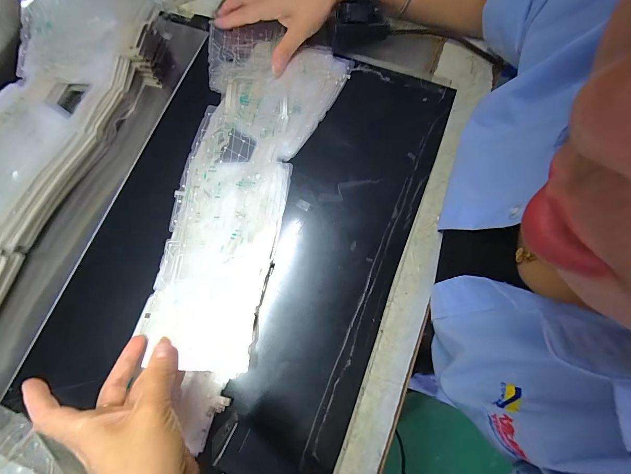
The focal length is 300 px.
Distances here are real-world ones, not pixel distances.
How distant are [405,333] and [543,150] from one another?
0.189 metres

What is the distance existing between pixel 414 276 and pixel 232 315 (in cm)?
18.4

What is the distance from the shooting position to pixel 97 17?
0.348 metres

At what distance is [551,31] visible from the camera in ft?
0.664

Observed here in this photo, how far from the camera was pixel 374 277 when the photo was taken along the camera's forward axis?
0.986 feet

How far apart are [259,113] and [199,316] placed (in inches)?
9.30

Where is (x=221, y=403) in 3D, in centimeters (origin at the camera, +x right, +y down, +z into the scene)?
(-8.5, 15.2, 27.0)

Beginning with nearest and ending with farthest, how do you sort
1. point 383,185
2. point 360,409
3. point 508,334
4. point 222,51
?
point 508,334
point 360,409
point 383,185
point 222,51

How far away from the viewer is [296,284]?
30.0 cm

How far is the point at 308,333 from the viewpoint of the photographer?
28.7cm

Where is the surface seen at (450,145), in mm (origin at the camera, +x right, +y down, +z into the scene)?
(155, -105, 341)

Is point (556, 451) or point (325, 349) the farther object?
point (325, 349)

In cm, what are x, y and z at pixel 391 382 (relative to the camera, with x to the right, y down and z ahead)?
(7.1, 13.6, 27.7)

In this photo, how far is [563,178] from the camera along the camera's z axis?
8.0 cm

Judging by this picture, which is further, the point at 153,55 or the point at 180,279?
the point at 153,55

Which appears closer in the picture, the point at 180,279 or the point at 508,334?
the point at 508,334

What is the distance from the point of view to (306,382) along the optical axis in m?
0.279

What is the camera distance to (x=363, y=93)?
358mm

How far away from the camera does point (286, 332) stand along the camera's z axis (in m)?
0.287

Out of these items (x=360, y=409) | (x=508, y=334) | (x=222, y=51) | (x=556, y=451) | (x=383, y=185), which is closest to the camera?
(x=556, y=451)

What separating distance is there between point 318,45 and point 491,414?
0.402 m

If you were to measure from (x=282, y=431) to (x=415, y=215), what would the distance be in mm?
247

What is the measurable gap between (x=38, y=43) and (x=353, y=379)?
50.4 centimetres
